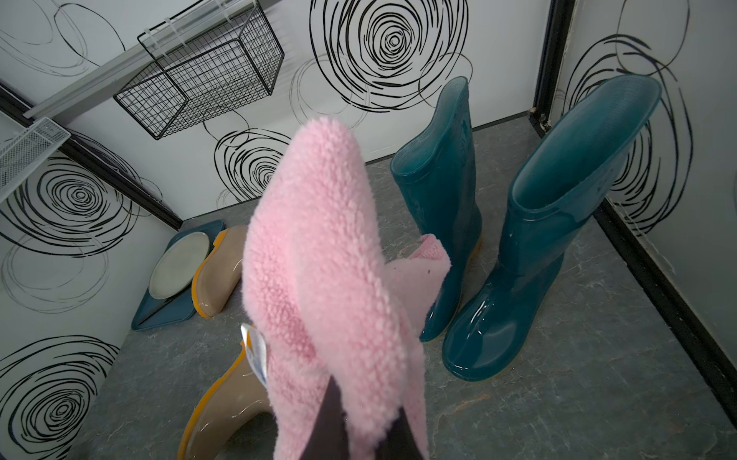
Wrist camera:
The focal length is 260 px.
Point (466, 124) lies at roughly 331 millimeters from the camera.
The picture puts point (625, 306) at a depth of 362 millimeters.
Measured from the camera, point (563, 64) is 545 millimeters away.
